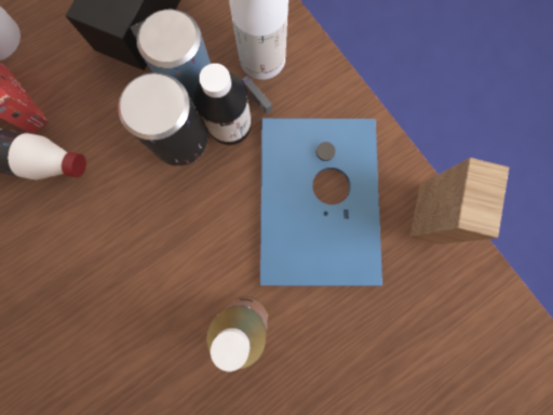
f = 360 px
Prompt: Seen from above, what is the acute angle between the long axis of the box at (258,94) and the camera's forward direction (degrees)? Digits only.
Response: 40

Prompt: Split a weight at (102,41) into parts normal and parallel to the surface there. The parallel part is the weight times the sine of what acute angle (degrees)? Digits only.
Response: 90

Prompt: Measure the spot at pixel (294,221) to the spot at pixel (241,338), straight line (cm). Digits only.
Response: 19.5

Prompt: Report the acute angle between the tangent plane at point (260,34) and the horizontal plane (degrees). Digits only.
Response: 90

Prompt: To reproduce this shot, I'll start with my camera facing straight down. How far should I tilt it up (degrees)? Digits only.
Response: 9

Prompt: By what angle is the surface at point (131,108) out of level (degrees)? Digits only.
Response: 0

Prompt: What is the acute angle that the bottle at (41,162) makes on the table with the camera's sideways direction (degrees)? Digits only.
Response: 11

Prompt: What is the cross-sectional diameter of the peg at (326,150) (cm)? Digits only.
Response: 2.4

